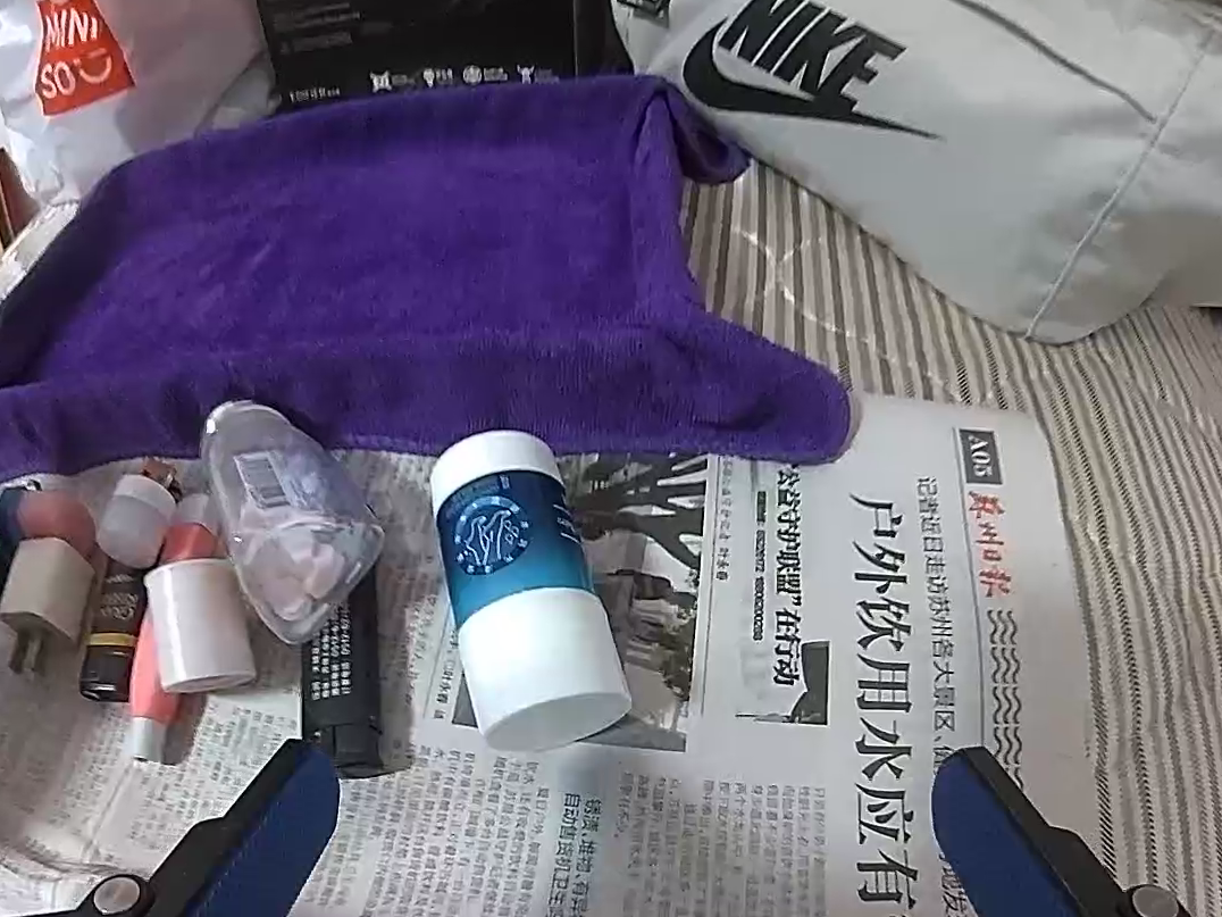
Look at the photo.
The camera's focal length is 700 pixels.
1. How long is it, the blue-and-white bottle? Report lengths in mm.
It's 80 millimetres long.
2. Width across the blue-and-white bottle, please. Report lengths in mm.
Probably around 34 millimetres.
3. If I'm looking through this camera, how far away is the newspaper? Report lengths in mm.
The newspaper sits about 144 millimetres away.
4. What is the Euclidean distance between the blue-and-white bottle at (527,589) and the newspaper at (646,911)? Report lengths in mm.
They're about 79 millimetres apart.
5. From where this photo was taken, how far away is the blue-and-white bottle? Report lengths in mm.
154 millimetres, roughly.
